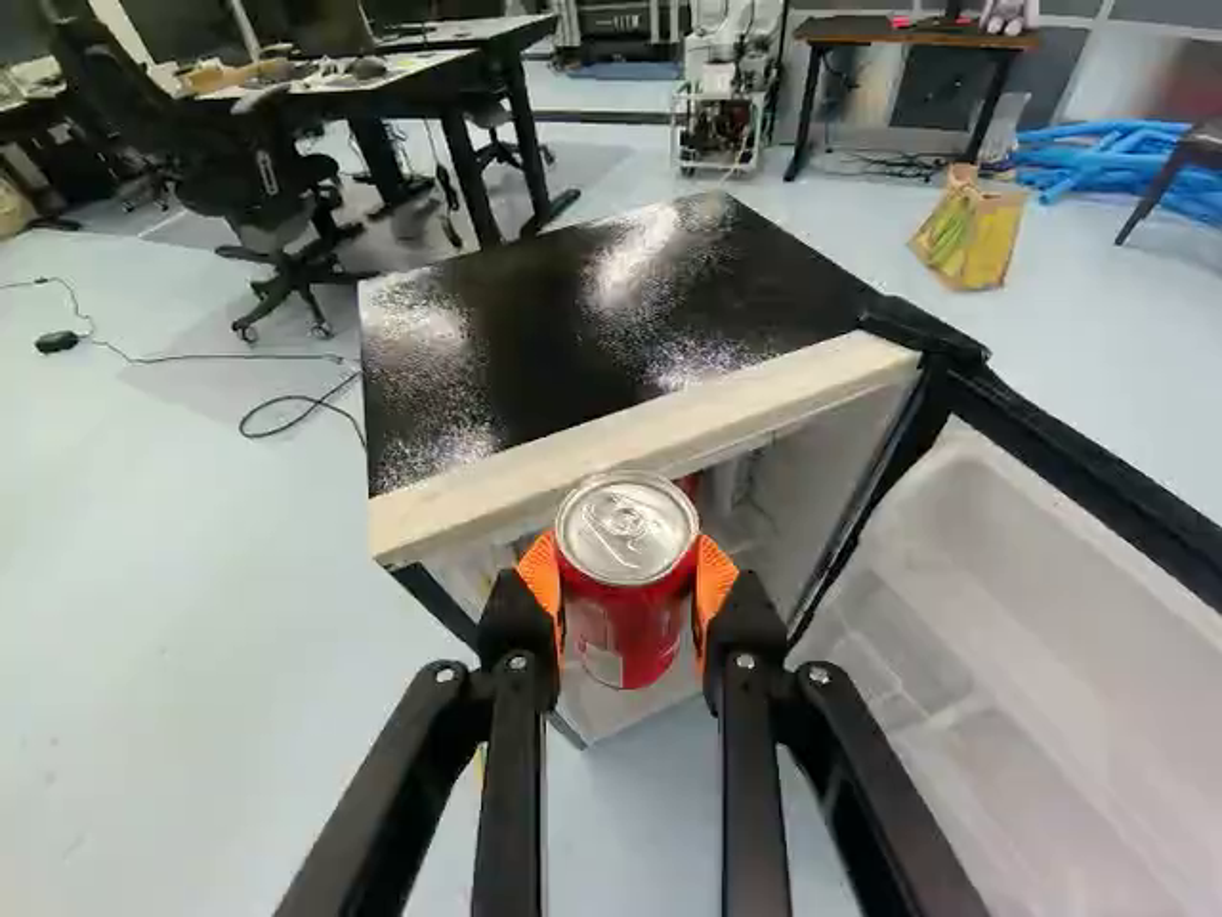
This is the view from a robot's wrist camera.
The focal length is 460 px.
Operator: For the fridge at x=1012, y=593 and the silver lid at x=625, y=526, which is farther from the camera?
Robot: The fridge.
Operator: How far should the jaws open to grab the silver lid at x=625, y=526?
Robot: Roughly 5.2 cm.
